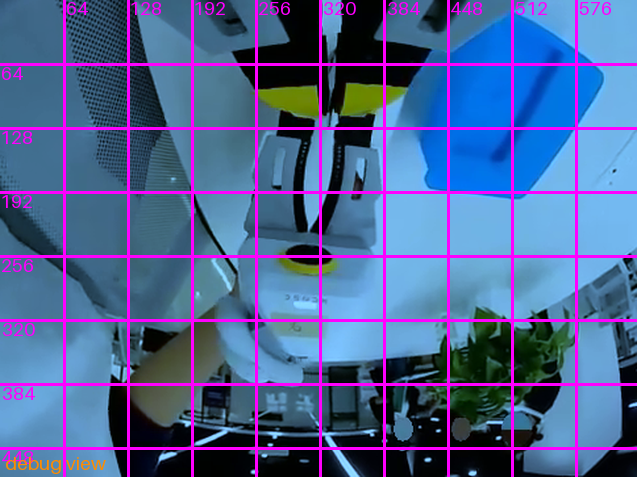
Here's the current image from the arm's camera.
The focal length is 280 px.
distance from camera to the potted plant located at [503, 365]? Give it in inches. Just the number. 16.9
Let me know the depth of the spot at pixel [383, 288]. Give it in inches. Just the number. 22.4
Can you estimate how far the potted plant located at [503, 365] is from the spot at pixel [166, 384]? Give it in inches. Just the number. 22.8
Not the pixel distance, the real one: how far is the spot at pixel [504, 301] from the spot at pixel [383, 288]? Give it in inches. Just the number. 13.6
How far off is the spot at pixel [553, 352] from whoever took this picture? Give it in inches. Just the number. 16.7
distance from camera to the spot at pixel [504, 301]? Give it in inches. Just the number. 23.1
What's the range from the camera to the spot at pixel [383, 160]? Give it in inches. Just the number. 10.7
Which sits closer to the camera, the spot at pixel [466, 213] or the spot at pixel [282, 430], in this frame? spot at pixel [466, 213]
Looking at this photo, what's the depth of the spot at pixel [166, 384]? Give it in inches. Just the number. 8.7
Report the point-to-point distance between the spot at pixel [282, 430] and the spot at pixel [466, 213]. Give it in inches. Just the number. 236.9
